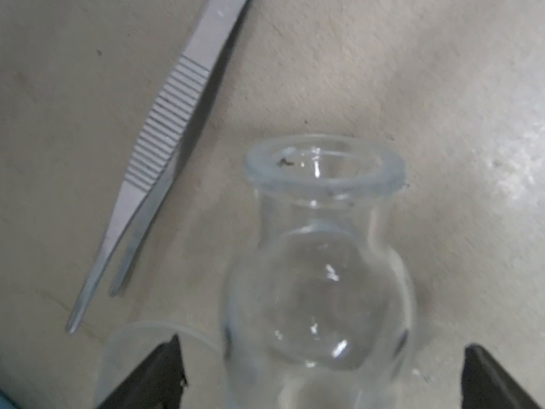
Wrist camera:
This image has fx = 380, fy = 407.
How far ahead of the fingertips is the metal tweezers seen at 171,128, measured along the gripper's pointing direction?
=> The approach depth from the fingertips to the metal tweezers seen at 171,128 is about 29 millimetres.
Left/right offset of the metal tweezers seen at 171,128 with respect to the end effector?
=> The horizontal offset in the image from the tool tip to the metal tweezers seen at 171,128 is 37 millimetres left.
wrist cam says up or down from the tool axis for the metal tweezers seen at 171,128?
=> From the wrist cam's viewpoint, getting the tool on the metal tweezers seen at 171,128 means going up.
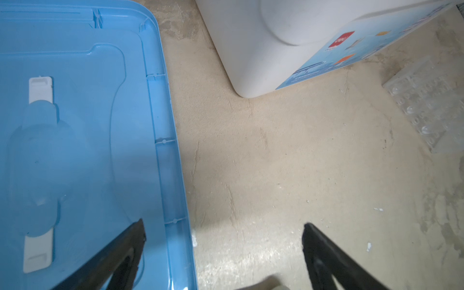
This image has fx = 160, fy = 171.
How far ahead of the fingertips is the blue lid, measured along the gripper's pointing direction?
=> The approach depth from the fingertips to the blue lid is about 67 millimetres.
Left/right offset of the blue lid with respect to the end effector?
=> The horizontal offset in the image from the tool tip to the blue lid is 125 millimetres left.
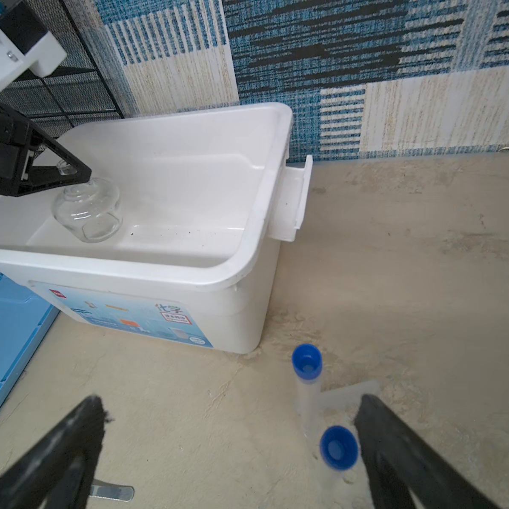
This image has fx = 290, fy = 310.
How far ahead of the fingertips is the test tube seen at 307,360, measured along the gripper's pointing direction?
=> The approach depth from the fingertips to the test tube seen at 307,360 is about 50 millimetres.
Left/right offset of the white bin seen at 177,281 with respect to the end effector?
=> The horizontal offset in the image from the tool tip to the white bin is 34 millimetres left.
